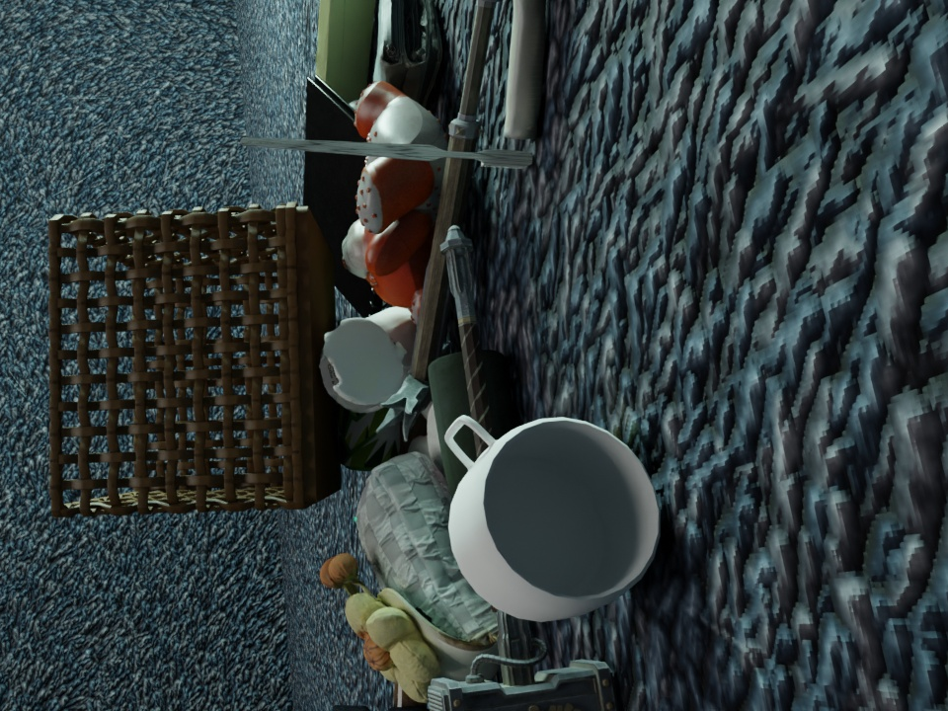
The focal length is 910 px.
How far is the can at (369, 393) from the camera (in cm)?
88.3
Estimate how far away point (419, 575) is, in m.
0.630
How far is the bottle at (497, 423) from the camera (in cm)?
61.9
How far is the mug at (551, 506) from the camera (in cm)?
45.6
